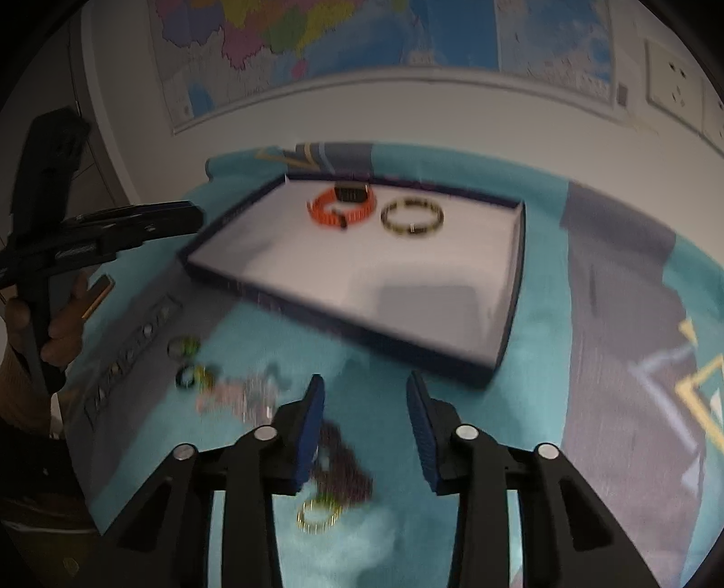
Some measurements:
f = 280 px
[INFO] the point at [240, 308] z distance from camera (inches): 8.5
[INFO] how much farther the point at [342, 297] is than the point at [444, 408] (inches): 4.7
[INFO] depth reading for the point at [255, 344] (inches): 7.5
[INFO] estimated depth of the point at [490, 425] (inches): 5.0
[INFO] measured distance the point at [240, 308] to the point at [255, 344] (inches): 1.7
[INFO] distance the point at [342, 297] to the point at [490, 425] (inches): 5.3
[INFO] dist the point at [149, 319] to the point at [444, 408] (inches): 11.2
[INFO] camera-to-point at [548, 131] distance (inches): 8.7
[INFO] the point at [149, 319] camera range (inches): 8.9
